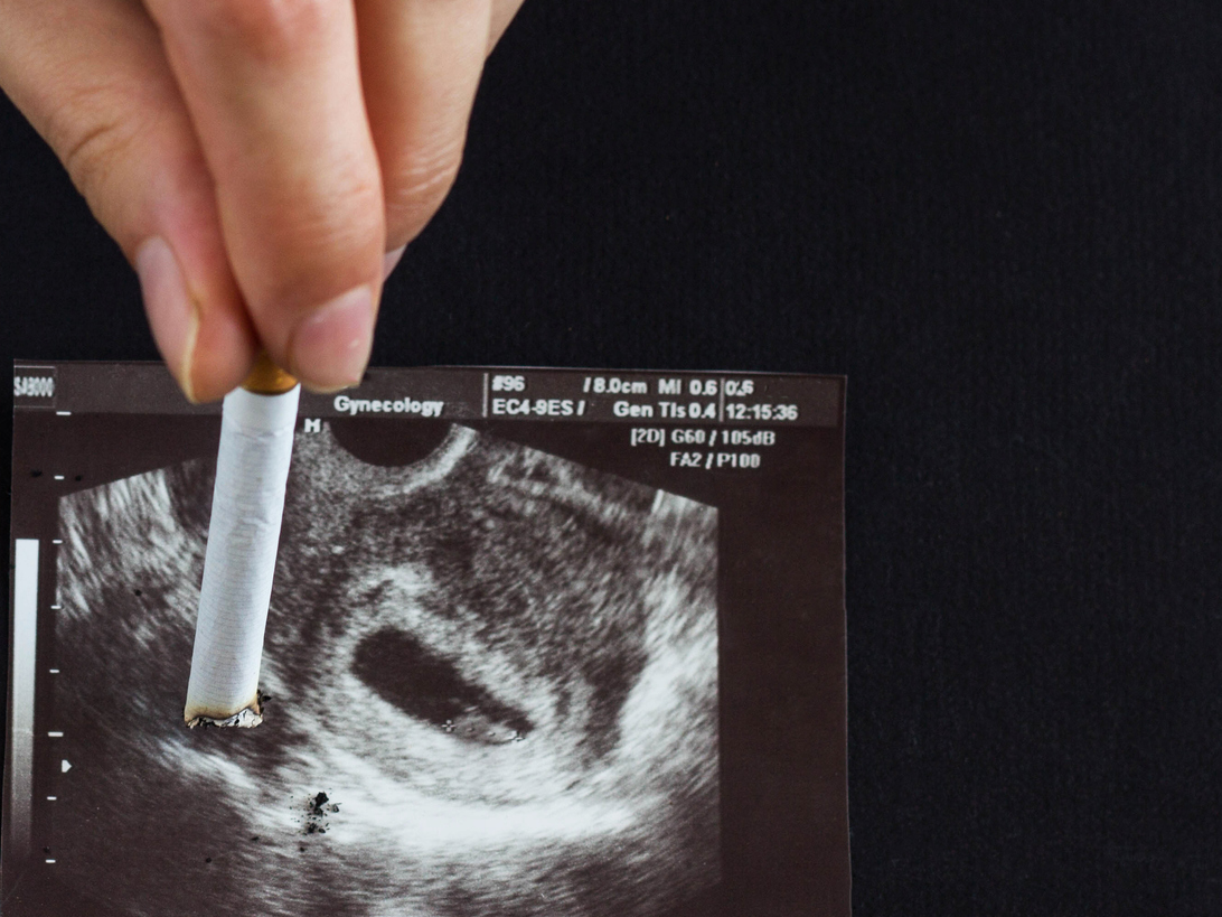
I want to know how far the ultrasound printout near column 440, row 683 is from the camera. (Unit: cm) 25.8 cm
